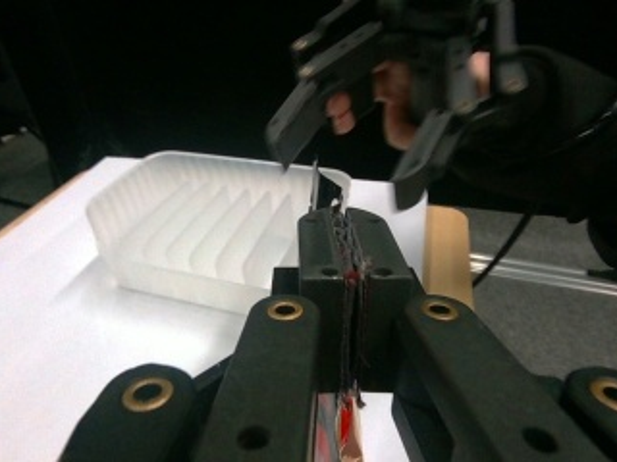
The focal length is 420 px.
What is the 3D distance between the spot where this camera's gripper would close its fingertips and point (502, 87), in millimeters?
120

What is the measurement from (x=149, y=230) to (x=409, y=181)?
30.2 cm

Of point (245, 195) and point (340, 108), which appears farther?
point (245, 195)

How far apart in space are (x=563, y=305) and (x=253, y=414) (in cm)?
141.3

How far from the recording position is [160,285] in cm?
39.4

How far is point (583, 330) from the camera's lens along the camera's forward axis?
45.69 inches

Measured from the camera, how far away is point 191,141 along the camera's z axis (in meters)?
1.316

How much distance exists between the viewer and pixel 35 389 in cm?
33.1

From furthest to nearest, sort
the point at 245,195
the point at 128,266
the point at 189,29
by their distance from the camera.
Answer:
the point at 189,29, the point at 245,195, the point at 128,266

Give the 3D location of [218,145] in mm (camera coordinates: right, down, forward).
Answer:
(-280, -266, 1294)

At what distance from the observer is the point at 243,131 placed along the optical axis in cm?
123.6

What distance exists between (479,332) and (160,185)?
44.6 centimetres

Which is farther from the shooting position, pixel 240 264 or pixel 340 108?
pixel 240 264

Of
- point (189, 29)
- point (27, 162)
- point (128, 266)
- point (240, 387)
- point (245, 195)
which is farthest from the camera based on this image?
point (27, 162)

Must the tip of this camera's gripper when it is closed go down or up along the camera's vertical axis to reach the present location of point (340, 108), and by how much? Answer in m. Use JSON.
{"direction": "up", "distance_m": 0.073}

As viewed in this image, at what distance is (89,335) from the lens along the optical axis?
0.375 m

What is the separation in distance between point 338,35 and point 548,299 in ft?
4.188

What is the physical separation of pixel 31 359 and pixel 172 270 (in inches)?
5.64

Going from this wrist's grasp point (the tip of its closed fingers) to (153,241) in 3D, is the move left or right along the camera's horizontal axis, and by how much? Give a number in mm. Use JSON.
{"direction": "left", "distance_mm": 151}

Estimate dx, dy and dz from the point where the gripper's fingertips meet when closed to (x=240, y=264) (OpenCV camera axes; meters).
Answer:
(-0.067, 0.022, 0.249)

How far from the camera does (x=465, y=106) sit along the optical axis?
17.8cm

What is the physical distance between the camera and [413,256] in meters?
0.453

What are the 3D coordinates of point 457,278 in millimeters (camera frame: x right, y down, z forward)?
(160, 51, 454)

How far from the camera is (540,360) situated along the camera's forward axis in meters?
1.081

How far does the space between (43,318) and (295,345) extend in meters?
0.422

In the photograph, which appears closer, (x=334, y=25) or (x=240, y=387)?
(x=240, y=387)

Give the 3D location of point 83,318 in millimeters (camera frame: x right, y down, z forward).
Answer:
(-214, 84, 392)
